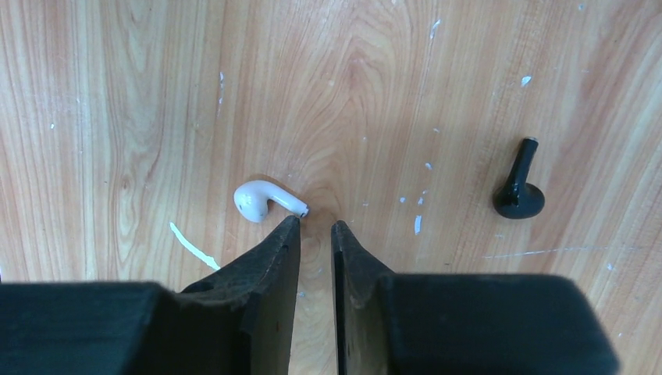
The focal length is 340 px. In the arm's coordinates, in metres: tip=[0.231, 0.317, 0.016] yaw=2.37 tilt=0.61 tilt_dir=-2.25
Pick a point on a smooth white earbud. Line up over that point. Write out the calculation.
Smooth white earbud: at (258, 191)
Spot straight below the gripper: (315, 223)
Gap right in the picture ~ -0.025 m
Gap up in the picture ~ 0.015 m
Picture right, in the arm's axes = (cos(yaw), sin(yaw)) = (cos(2.37), sin(2.37)) = (-0.717, 0.697)
Picture up, in the arm's axes = (-sin(yaw), cos(yaw)) = (-0.697, -0.717)
Move = gap right * picture right + gap up * picture up = -0.025 * (-0.717, 0.697) + 0.015 * (-0.697, -0.717) = (0.007, -0.028) m
Goal = tip + move = (0.231, 0.317) + (0.007, -0.028) = (0.238, 0.289) m
Distance to move = sqrt(0.007**2 + (-0.028)**2) = 0.029 m
Lined up before the move (within 0.02 m)? 0.029 >= 0.02, so no
